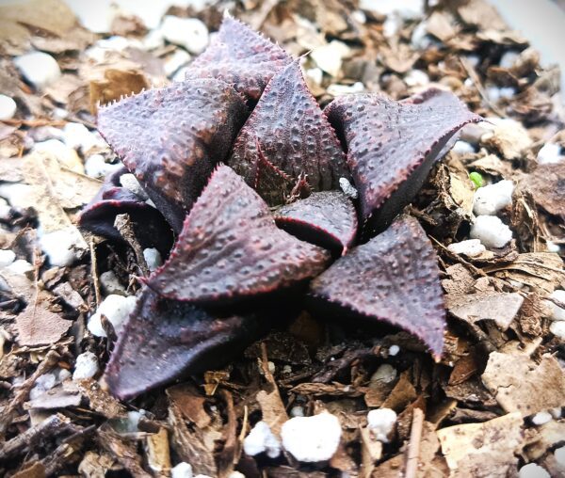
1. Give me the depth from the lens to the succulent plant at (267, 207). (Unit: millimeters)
It's 106mm away.
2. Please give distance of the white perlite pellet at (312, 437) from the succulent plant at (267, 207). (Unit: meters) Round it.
The distance is about 0.03m.
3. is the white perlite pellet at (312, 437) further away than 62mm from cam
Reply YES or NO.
YES.
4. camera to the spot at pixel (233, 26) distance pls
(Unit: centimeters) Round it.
Maybe 13cm.
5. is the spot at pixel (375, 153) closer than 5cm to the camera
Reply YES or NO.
NO.
